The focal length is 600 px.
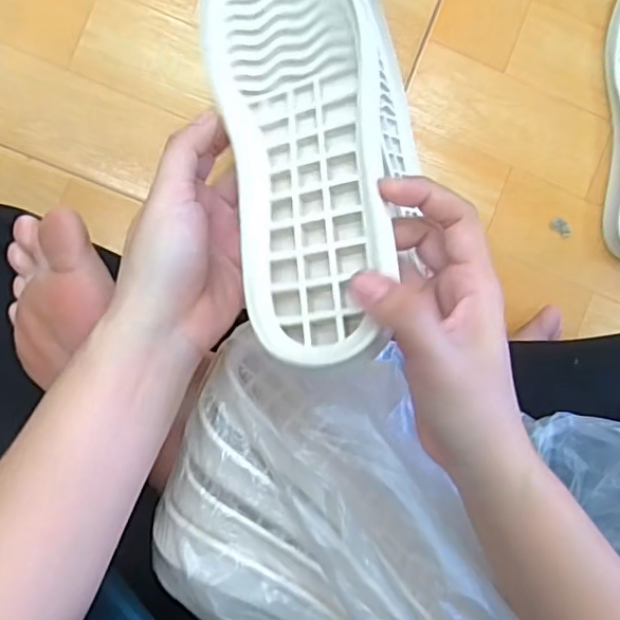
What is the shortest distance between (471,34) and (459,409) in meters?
0.435

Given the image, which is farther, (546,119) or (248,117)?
(546,119)

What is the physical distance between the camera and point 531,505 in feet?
0.911

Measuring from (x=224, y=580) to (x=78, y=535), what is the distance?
0.288 ft

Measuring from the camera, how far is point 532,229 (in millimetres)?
564

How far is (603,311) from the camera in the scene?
559mm

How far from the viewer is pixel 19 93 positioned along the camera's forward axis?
1.792 ft

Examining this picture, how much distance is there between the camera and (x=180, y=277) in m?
0.301

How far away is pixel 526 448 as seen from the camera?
282mm

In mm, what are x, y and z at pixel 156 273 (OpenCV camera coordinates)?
(-74, -17, 297)

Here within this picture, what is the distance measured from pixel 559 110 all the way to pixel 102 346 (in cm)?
47.8

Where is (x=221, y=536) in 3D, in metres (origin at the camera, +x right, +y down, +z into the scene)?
(-0.050, 0.130, 0.342)

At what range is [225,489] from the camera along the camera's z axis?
1.146ft

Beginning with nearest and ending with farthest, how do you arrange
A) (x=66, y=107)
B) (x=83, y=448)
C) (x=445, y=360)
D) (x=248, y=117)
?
(x=445, y=360), (x=83, y=448), (x=248, y=117), (x=66, y=107)

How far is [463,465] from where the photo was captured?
285 millimetres

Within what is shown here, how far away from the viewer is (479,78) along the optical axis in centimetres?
56.8

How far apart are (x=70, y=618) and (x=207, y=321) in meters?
0.163

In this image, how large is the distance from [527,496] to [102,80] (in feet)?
1.614

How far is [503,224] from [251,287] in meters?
0.347

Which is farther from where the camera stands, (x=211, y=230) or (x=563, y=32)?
(x=563, y=32)

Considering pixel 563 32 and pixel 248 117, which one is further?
pixel 563 32

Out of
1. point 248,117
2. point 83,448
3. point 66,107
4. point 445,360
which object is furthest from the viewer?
point 66,107

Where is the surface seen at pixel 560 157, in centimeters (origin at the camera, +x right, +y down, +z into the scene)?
(23.9, -14.6, 56.6)
